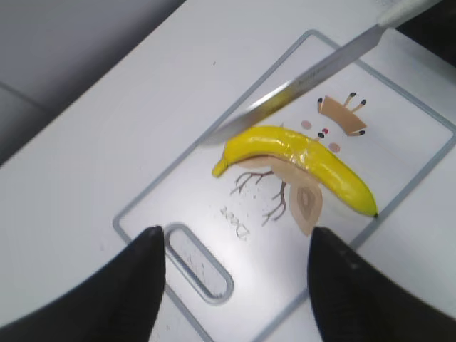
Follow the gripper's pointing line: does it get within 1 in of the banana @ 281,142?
No.

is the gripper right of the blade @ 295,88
No.

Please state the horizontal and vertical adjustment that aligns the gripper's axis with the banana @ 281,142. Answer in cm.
5.3 cm right / 4.5 cm down.

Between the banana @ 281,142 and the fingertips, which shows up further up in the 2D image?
The banana @ 281,142.

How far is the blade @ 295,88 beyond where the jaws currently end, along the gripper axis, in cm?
33.7 cm.

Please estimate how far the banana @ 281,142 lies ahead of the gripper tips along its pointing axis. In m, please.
0.271 m.

